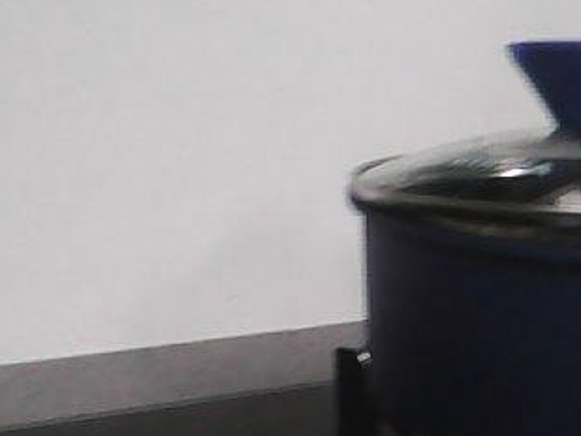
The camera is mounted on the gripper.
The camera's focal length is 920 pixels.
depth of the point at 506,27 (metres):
0.579
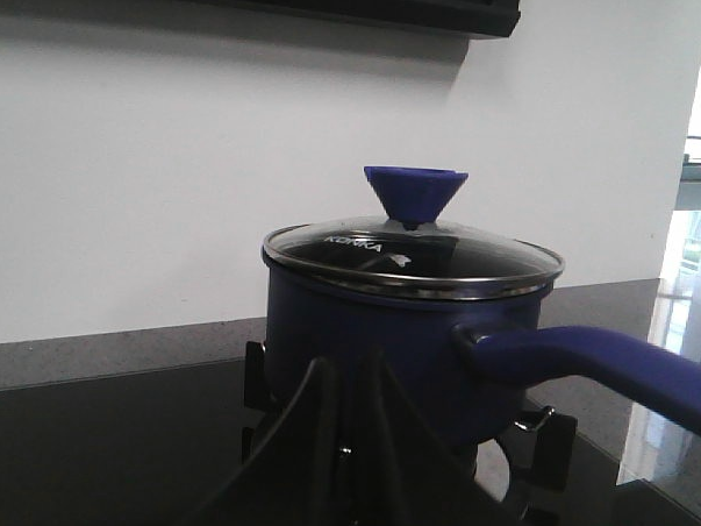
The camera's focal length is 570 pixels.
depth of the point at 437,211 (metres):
0.329
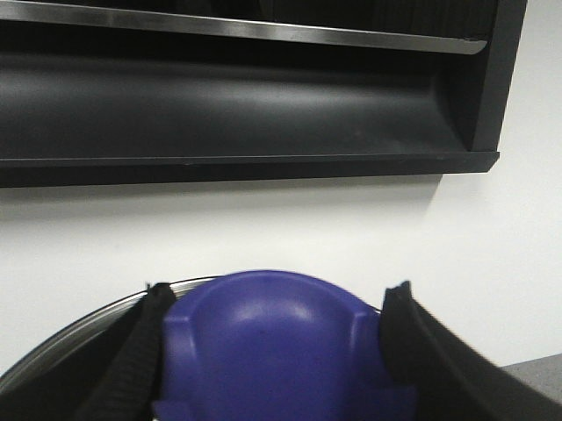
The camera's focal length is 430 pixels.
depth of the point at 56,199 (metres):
0.389
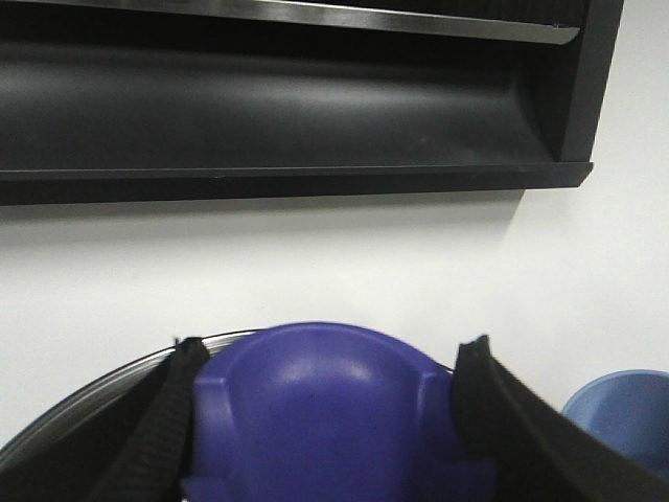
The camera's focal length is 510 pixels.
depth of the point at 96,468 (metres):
0.065
